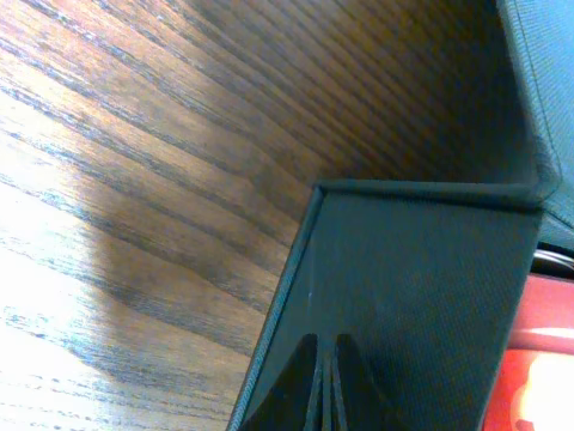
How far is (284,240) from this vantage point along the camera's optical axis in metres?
0.136

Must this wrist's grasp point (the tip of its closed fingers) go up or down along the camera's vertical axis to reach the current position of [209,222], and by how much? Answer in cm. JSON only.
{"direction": "up", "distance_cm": 3.2}

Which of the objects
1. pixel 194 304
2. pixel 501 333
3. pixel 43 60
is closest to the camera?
pixel 501 333

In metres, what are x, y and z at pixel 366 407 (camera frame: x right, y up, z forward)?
(0.012, -0.030, 0.059)

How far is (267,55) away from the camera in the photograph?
0.413ft

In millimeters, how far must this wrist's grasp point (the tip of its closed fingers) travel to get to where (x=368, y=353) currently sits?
12

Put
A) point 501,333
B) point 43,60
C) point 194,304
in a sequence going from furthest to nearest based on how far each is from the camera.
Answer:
point 194,304, point 43,60, point 501,333

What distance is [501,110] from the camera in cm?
17.7

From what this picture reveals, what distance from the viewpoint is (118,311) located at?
0.116 m

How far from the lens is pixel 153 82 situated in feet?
0.371

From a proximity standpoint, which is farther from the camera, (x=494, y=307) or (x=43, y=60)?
(x=43, y=60)

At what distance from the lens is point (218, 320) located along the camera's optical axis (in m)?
0.129

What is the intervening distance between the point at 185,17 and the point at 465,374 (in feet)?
0.382

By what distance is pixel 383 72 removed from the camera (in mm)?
146

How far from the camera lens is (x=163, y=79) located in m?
0.114

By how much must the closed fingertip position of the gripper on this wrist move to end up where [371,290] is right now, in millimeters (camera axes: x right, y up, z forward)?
(14, 14, 6)

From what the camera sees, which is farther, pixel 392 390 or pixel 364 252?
pixel 364 252

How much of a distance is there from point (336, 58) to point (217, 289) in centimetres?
8.9

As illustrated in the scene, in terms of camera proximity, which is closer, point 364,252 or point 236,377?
point 364,252

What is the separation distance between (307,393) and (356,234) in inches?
2.24

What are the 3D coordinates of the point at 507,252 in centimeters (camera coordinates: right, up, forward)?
(4.3, -0.7, 7.2)

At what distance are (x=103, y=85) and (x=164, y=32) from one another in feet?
0.074

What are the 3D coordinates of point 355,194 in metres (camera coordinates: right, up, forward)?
(0.022, 0.007, 0.120)

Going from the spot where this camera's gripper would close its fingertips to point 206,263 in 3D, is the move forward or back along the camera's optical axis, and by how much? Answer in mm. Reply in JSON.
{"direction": "forward", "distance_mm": 31}

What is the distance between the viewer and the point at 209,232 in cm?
12.5

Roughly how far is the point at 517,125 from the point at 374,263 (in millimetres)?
135

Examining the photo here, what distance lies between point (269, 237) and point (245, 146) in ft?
0.103
